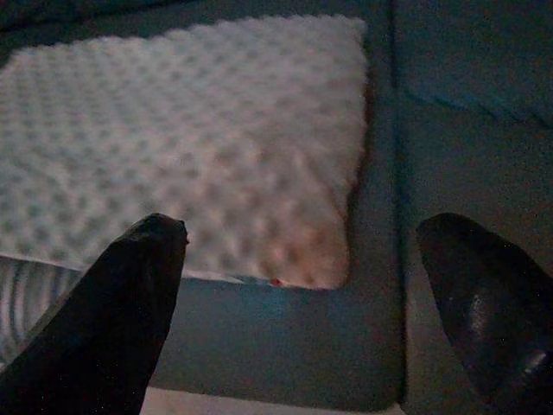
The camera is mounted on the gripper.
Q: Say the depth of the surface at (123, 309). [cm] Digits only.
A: 6.2
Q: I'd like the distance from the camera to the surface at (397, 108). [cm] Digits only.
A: 26.6
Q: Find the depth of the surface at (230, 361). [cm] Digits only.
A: 20.2
